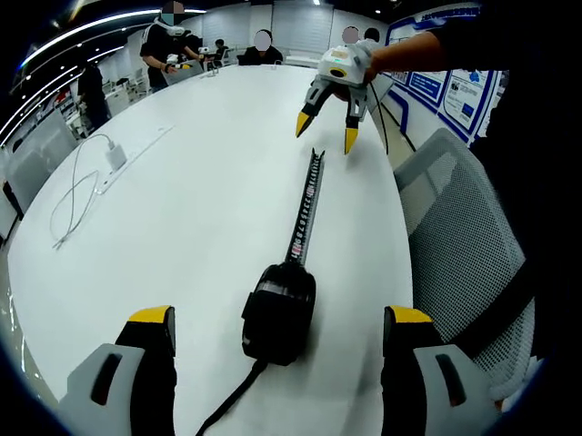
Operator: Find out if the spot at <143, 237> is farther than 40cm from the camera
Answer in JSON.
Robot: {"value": false}
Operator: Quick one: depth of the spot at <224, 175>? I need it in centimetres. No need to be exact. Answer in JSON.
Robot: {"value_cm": 31}
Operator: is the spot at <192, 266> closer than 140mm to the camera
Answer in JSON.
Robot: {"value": false}
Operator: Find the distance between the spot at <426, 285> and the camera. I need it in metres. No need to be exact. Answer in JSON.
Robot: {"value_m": 0.22}
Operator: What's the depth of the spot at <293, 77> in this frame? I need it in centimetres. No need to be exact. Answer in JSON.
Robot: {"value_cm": 96}
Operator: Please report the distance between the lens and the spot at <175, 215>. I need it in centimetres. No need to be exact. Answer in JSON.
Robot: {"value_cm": 25}
